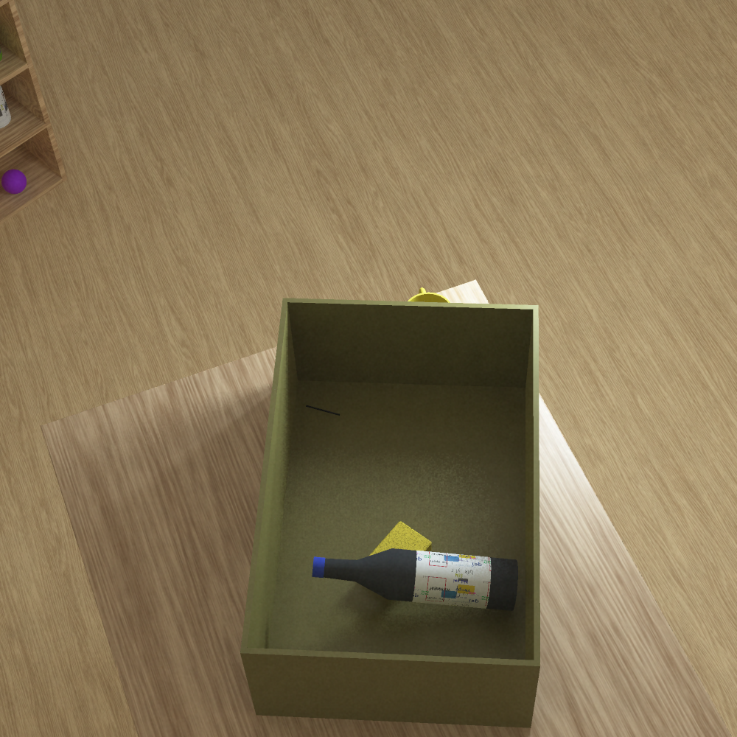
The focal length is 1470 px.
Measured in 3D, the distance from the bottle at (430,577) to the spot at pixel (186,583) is 0.39 m.
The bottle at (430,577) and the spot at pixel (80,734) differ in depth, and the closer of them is the bottle at (430,577).
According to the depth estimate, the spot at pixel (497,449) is 2.39 m from the camera.
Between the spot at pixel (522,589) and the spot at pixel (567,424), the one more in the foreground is the spot at pixel (522,589).
